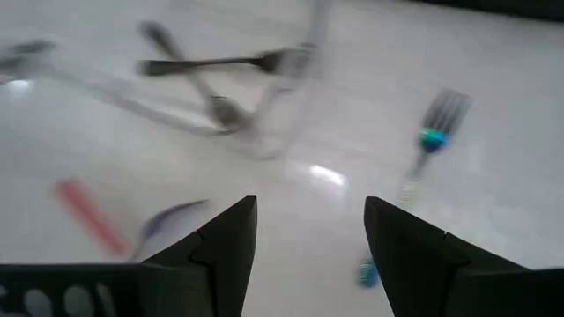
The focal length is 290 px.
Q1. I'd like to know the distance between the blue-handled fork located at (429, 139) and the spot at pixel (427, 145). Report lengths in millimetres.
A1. Somewhere around 6 millimetres.

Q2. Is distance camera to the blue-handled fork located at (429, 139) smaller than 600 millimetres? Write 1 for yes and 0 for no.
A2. 1

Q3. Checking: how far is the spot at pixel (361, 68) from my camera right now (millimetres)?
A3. Approximately 282 millimetres.

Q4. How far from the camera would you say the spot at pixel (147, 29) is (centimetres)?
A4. Maybe 35.6 centimetres.

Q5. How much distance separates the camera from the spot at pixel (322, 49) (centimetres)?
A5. That's 29.6 centimetres.

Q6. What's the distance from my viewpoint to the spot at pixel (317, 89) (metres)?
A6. Somewhere near 0.286 metres.

